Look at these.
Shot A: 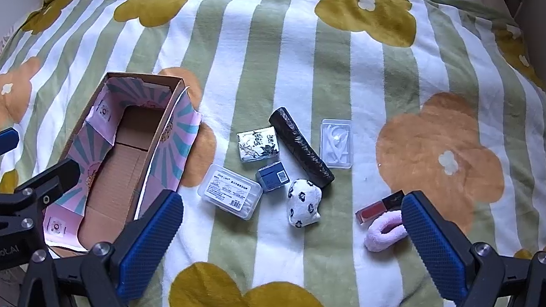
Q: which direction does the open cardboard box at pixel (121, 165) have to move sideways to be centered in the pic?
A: Right.
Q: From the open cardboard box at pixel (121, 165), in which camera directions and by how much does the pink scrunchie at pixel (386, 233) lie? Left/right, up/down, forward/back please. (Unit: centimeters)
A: Right 43.6 cm, down 7.8 cm, back 6.2 cm.
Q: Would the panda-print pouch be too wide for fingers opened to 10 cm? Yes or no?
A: No.
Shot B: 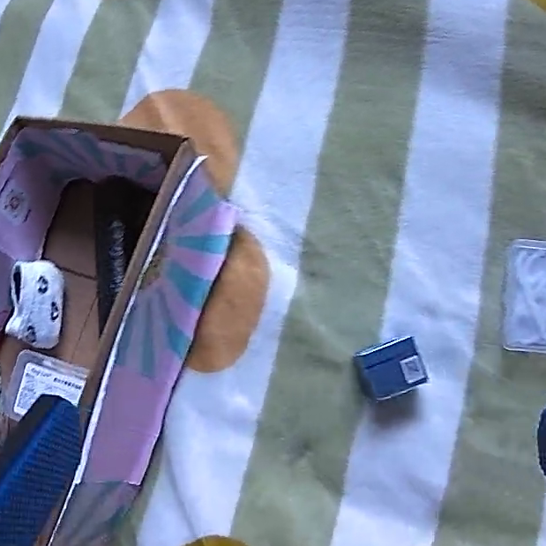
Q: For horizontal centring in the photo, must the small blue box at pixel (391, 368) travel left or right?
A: Left.
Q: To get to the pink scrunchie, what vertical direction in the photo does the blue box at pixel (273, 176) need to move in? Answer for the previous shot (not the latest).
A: Down.
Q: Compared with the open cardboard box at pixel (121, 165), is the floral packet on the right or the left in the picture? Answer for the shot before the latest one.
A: Right.
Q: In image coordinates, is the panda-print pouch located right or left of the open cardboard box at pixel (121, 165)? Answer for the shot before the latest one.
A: Right.
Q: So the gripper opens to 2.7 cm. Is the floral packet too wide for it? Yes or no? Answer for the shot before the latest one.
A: Yes.
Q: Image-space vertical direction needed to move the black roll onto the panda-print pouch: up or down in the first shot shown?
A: Down.
